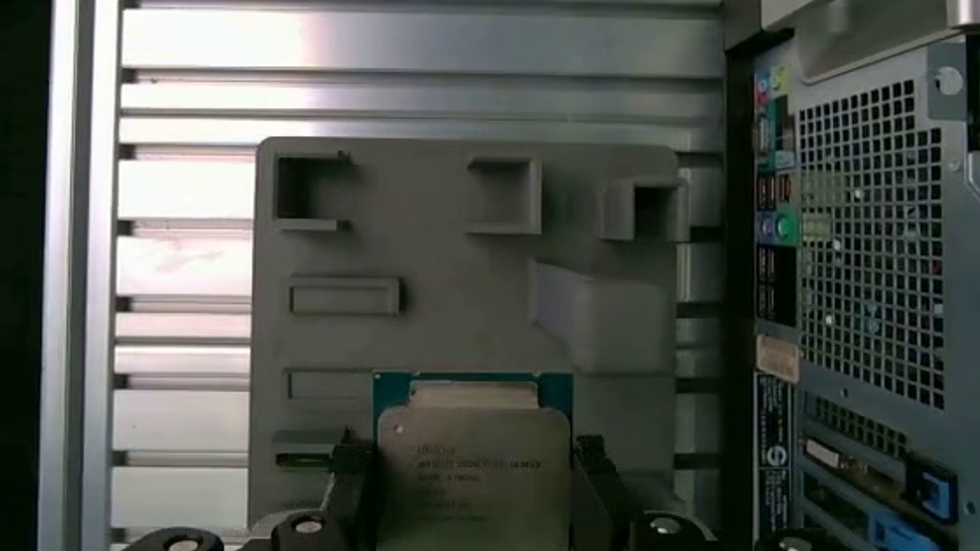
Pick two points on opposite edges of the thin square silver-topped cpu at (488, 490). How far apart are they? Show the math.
Actual size ~ 4.0 cm
Edges: (385, 490), (567, 490)
Apparent size = 567 - 385 = 182 px
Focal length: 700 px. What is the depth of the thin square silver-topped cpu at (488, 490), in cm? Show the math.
Depth = focal length * actual size / apparent size = 700 * 4.0 / 182 = 15.4 cm
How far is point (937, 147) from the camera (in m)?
0.227
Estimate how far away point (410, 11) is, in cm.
36.8
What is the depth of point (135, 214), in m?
0.363
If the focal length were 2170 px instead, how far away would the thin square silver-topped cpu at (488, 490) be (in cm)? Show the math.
Depth = focal length * actual size / apparent size = 2170 * 4.0 / 182 = 47.7 cm
